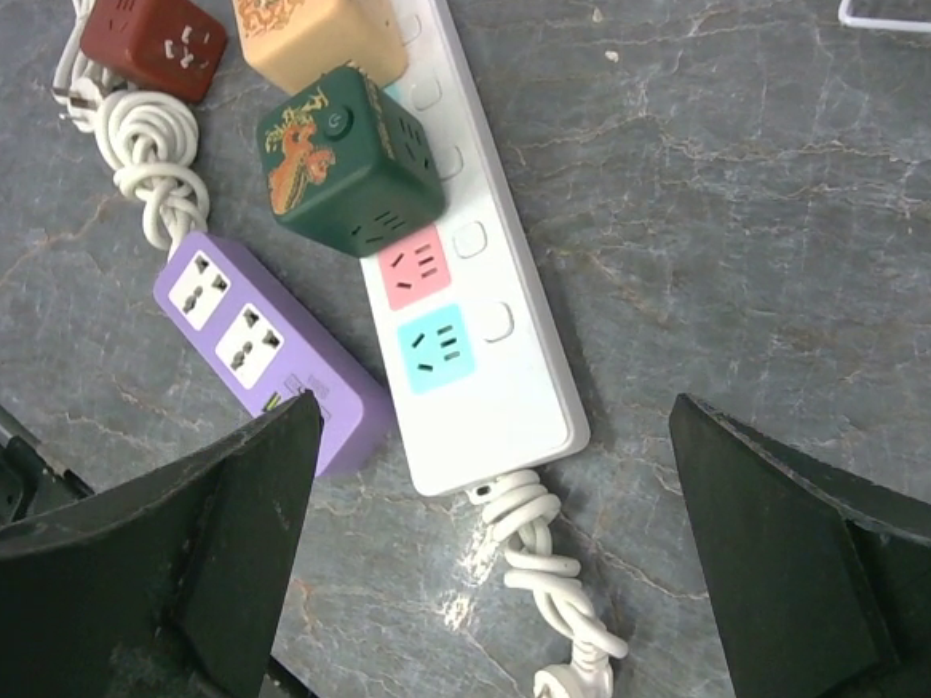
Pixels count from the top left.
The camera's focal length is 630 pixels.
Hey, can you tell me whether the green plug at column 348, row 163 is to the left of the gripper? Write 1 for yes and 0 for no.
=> 1
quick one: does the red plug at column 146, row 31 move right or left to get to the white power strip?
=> right
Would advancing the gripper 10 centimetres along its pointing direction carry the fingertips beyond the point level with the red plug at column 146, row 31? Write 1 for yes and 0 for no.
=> 0
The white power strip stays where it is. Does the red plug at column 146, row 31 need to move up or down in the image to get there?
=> down
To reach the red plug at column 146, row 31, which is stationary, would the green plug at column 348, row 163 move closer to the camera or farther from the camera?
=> farther
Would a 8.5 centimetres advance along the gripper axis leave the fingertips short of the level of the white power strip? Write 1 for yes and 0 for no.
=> 0
